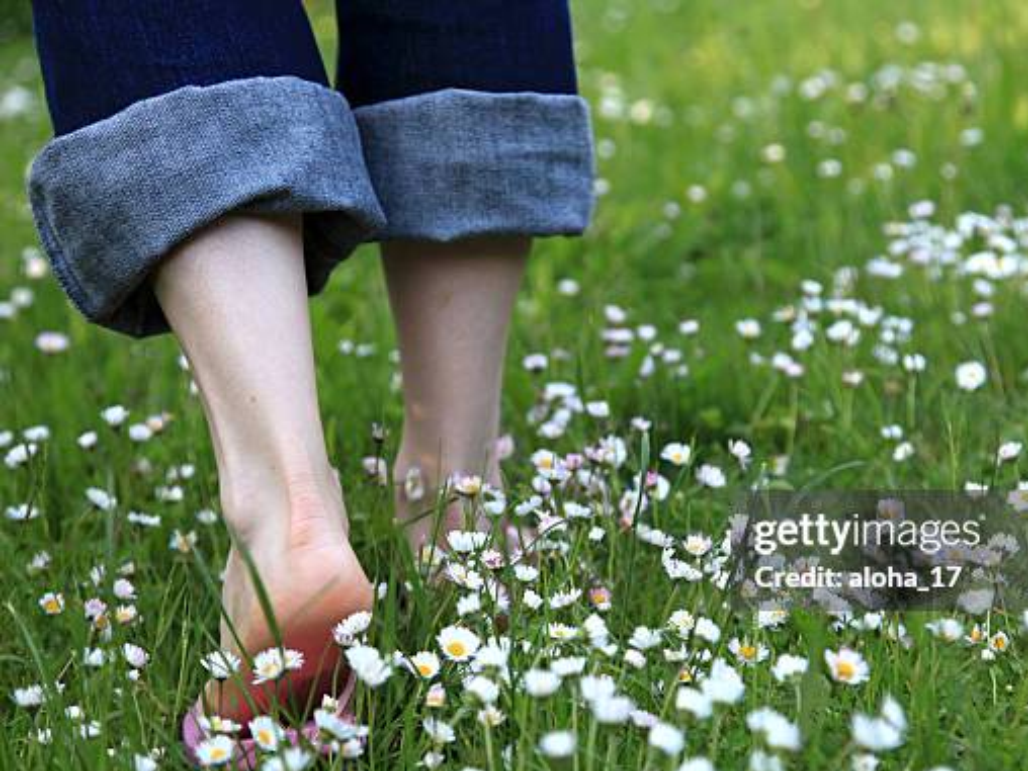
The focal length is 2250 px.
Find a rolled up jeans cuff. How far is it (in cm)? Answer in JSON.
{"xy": [195, 187], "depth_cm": 122.2}
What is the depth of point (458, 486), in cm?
145.6
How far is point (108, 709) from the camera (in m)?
1.260
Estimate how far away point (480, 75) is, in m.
1.406
